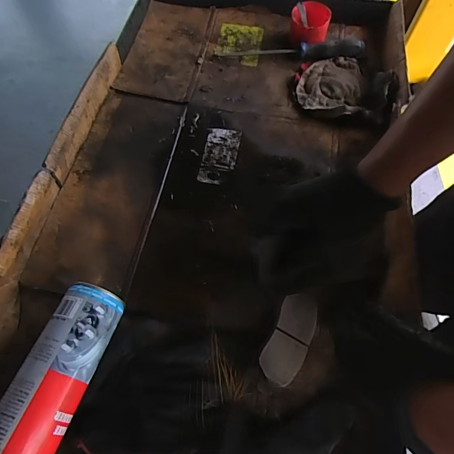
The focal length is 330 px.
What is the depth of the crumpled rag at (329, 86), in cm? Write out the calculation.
Opposite edges: (295, 87), (363, 87)
Physical size parallel to the image plane ~ 11.0 cm
Apparent size = 363 - 295 = 68 px
Depth = focal length * physical size / apparent size = 330 * 11.0 / 68 = 53.4 cm
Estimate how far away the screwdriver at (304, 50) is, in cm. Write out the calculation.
Opposite edges: (215, 55), (365, 45)
Physical size parallel to the image plane ~ 26.2 cm
Apparent size = sqrt((365 - 215)**2 + (55 - 45)**2) = 150 px
Depth = focal length * physical size / apparent size = 330 * 26.2 / 150 = 57.6 cm
